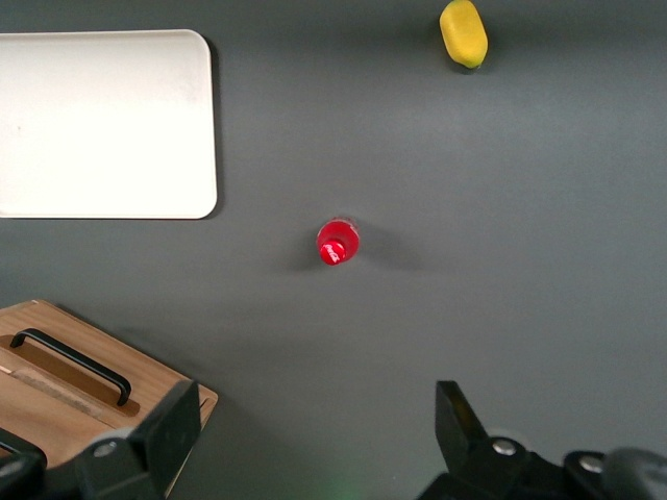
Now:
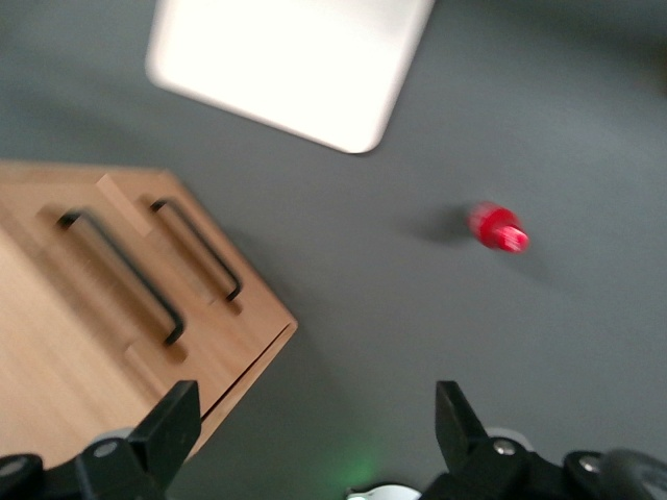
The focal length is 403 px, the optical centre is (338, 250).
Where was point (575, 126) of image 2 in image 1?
[385, 122]
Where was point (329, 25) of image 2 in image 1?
[134, 112]
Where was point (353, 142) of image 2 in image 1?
[200, 207]
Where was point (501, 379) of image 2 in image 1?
[424, 373]
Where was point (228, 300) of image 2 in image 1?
[120, 405]
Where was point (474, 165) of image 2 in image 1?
[313, 187]
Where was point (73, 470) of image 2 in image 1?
on the gripper
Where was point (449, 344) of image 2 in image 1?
[363, 359]
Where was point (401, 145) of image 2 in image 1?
[242, 194]
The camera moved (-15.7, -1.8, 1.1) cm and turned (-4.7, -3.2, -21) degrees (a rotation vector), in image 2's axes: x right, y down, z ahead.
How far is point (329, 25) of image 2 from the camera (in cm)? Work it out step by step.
In image 1: (134, 112)
Lens distortion: small
With the camera's turn undone = (134, 112) rotated by (4.7, 3.2, 21) degrees = (223, 16)
Disparity in x = 223 - 329 = -106 px
Pixels from centre = 223 - 338 = -115 px
Depth = (focal length * move right - pixels from centre * move ahead) / disparity = (403 * (-15.7) - (-115) * 1.1) / (-106) = (-6327.1 - (-126.5)) / (-106) = -6200.6 / (-106) = 58.5 cm
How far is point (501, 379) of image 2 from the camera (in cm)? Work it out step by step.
In image 1: (424, 373)
Lens distortion: small
With the camera's turn undone = (424, 373) rotated by (4.7, 3.2, 21) degrees = (401, 366)
Disparity in x = 401 - 501 = -100 px
Pixels from centre = 401 - 338 = 63 px
Depth = (focal length * move right - pixels from centre * move ahead) / disparity = (403 * (-15.7) - 63 * 1.1) / (-100) = (-6327.1 - 69.3) / (-100) = -6396.4 / (-100) = 64.0 cm
